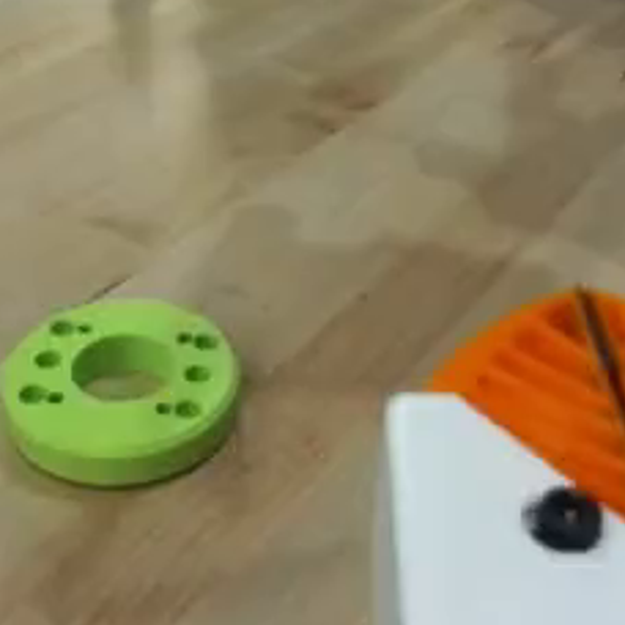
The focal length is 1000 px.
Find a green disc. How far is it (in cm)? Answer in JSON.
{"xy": [121, 371], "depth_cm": 40.4}
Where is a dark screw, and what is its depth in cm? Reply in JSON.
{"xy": [560, 516], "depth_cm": 11.0}
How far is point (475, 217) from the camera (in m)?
0.521
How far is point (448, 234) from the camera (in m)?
0.506
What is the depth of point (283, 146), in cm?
56.4
